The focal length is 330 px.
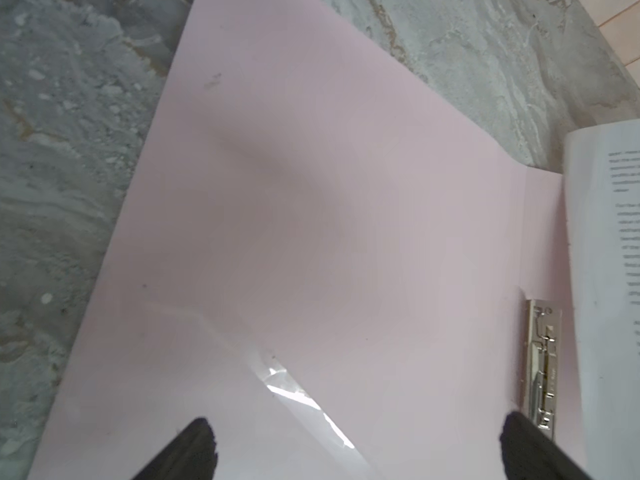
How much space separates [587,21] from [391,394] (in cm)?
44.4

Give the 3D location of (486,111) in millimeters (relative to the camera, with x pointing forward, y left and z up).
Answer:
(251, -133, 95)

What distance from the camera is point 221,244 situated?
157 millimetres

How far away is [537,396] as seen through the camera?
8.72 inches

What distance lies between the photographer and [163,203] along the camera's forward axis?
5.88 inches

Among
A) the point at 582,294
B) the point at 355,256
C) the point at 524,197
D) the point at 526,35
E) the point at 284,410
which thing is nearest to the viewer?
the point at 284,410

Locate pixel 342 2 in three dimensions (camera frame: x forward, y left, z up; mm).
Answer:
(201, -15, 133)

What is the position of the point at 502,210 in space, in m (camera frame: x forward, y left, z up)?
(0.246, -0.143, 0.021)

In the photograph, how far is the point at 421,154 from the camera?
216mm

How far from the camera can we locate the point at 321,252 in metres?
0.177

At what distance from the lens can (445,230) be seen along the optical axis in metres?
0.217

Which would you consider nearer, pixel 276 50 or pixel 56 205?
pixel 56 205

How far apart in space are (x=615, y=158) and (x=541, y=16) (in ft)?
0.503

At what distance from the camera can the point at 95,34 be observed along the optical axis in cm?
14.6

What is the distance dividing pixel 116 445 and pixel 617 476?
0.818 feet

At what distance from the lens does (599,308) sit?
7.86 inches

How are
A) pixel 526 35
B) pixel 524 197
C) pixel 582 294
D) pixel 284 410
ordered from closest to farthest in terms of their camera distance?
pixel 284 410 < pixel 582 294 < pixel 524 197 < pixel 526 35

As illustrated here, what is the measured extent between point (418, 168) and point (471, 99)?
0.082 meters

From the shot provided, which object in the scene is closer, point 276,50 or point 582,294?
point 276,50

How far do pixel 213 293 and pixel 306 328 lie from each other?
0.154 ft

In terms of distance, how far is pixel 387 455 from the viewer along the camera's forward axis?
180 millimetres

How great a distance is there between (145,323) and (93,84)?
9.1cm

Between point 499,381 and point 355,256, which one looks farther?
point 499,381
